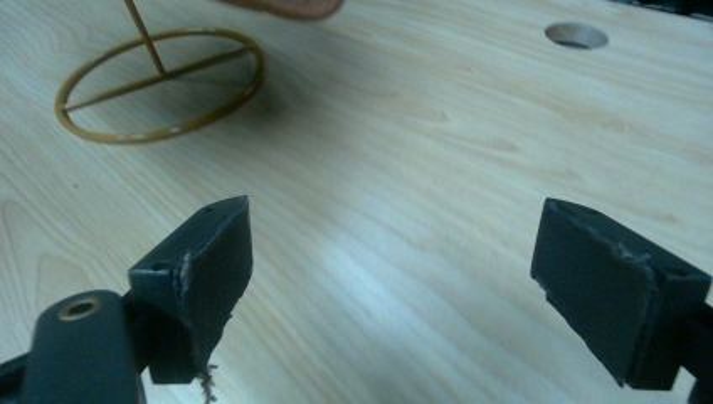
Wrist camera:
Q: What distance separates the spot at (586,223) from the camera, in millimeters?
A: roughly 79 millimeters
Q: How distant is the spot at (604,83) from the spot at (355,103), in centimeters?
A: roughly 18.2 centimeters
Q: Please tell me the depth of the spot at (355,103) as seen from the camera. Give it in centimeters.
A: roughly 26.4 centimeters
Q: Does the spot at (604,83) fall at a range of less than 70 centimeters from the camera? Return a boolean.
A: true
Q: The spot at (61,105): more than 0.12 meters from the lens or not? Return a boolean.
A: true
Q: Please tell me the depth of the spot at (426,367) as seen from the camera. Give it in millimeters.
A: roughly 145 millimeters
